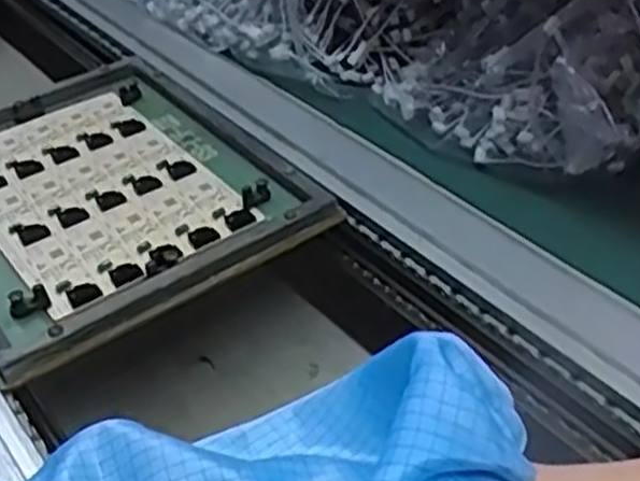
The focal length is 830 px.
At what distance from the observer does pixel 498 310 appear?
0.412m

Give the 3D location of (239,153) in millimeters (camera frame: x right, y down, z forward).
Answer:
(-51, -55, 528)

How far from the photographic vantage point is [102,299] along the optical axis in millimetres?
426

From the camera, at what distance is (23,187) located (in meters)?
0.511

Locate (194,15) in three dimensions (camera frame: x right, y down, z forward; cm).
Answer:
(-9.8, -17.4, 64.6)

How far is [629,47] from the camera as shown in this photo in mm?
466

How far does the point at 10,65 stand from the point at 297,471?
77.6cm

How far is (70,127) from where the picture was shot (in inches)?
22.14

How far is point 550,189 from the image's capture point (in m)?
0.494

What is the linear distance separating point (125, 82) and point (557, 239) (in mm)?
322

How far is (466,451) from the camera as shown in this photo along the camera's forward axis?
225 millimetres

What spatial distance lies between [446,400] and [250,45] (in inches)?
17.58

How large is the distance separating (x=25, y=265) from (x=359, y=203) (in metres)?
0.188

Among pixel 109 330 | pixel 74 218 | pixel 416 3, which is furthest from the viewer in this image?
pixel 416 3

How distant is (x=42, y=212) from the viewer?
0.488 m

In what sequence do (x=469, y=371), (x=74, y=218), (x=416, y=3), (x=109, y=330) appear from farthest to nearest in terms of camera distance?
(x=416, y=3)
(x=74, y=218)
(x=109, y=330)
(x=469, y=371)

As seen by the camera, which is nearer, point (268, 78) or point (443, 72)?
point (443, 72)

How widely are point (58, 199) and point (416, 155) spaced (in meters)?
0.220

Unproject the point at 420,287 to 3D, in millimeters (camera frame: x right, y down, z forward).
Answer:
(53, 25, 446)

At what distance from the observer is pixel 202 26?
640 mm

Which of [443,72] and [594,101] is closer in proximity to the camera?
[594,101]

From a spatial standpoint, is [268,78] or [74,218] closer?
[74,218]

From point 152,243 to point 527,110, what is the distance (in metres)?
0.230
